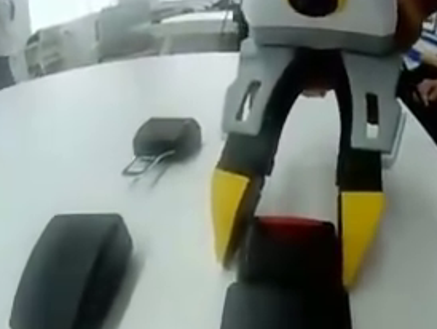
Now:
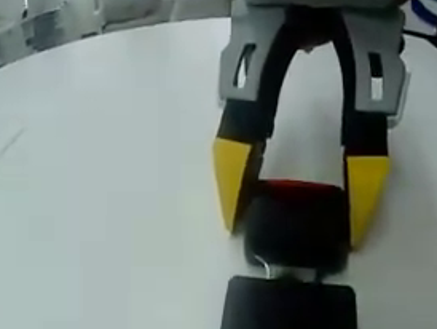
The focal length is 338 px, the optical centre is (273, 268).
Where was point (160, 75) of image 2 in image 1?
[106, 97]
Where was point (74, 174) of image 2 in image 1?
[19, 166]
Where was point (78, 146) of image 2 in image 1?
[29, 147]
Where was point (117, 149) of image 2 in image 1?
[53, 149]
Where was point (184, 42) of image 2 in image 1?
[139, 71]
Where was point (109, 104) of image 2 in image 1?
[61, 119]
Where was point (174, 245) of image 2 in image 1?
[61, 204]
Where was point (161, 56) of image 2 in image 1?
[116, 83]
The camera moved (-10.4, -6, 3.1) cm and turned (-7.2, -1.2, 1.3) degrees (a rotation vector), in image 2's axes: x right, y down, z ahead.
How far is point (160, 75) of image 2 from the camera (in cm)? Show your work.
In image 1: (106, 97)
Lens distortion: too large to triangulate
Depth ≈ 34.4 cm
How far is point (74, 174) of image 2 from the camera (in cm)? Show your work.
In image 1: (19, 166)
Lens distortion: too large to triangulate
Depth ≈ 22.7 cm
